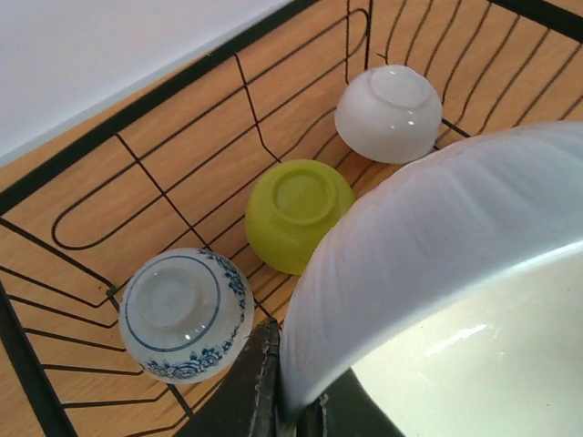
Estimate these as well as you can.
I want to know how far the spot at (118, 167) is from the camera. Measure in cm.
approx. 42.9 cm
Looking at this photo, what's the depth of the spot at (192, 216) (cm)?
approx. 39.1 cm
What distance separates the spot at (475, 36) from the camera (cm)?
approx. 47.9 cm
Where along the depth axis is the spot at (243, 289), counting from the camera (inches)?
approx. 12.0 in
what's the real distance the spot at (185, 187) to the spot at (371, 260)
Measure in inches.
approx. 14.4 in
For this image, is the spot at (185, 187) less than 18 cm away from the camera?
nope
